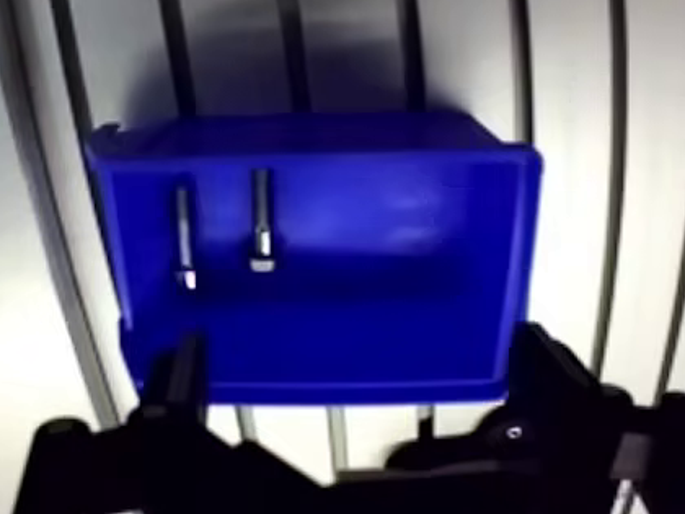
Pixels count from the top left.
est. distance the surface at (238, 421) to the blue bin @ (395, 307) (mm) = 117
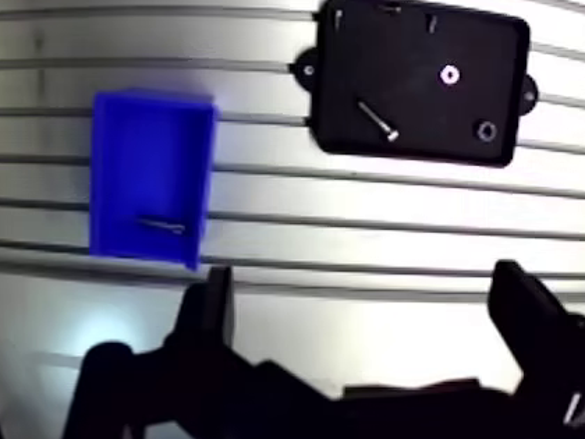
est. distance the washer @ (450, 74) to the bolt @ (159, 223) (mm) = 319
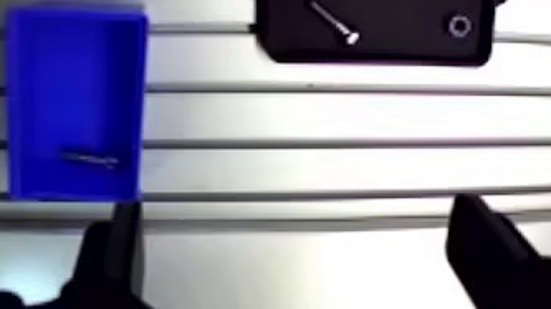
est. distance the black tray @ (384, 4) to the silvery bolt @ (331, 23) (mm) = 50
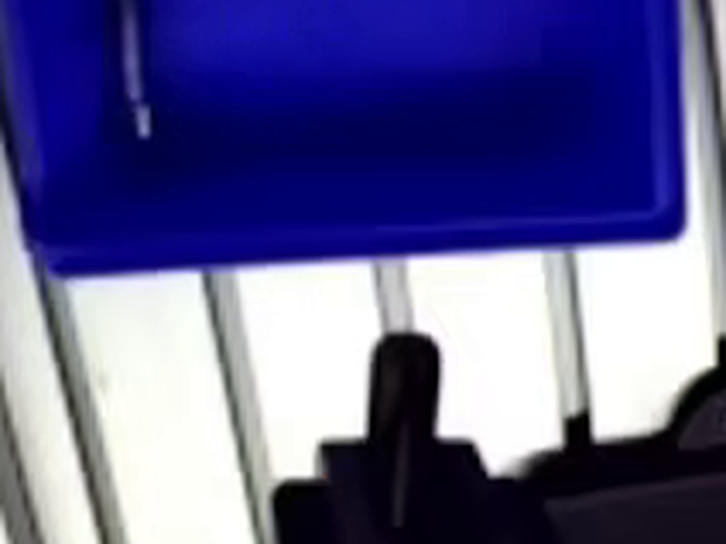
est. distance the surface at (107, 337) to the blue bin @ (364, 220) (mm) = 112
